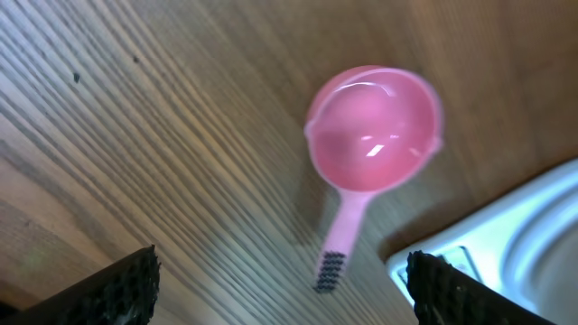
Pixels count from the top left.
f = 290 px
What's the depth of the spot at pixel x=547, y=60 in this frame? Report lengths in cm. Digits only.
18.8
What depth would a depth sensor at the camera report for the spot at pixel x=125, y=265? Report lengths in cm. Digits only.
7.9
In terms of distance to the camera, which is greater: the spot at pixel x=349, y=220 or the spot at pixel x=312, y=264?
spot at pixel x=312, y=264
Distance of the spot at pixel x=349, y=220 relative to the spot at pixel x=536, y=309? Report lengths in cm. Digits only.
17.5
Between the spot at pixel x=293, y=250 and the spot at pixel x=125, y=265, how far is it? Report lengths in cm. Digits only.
16.8
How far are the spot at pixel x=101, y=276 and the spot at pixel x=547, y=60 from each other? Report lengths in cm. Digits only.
26.1
